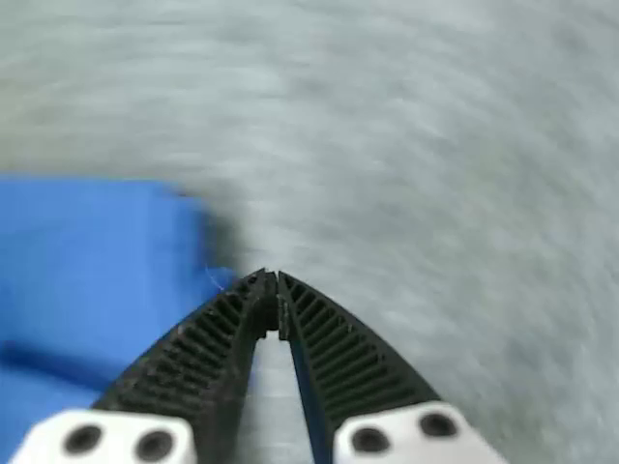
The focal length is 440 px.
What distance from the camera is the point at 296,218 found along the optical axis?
16.6 cm

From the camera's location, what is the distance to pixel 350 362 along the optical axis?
0.314ft

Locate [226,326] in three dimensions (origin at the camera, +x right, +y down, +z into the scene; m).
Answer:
(-0.019, 0.025, 0.108)

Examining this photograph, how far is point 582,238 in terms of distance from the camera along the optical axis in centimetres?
18.1

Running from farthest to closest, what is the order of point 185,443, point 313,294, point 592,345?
point 592,345, point 313,294, point 185,443

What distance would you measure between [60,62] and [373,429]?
0.160m

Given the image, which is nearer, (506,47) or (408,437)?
(408,437)

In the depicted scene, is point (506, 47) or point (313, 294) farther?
point (506, 47)

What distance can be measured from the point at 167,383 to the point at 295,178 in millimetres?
95

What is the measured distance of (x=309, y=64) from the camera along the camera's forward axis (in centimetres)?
16.2

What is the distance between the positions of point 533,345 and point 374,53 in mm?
133

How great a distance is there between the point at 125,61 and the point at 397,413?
0.482 feet

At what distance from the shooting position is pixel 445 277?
0.173 metres

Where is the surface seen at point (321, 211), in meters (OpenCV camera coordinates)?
(0.007, -0.005, 0.166)

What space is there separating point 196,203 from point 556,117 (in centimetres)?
14.4

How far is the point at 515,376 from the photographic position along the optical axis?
0.181 m

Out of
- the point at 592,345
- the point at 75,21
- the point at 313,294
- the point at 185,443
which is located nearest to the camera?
the point at 185,443

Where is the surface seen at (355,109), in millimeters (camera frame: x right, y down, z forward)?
(19, -43, 165)

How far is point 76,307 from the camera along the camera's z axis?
0.162 meters

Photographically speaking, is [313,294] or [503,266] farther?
[503,266]

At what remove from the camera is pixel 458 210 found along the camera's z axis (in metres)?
0.172

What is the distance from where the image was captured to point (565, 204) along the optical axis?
17.8 centimetres

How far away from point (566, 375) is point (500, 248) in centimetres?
6.3
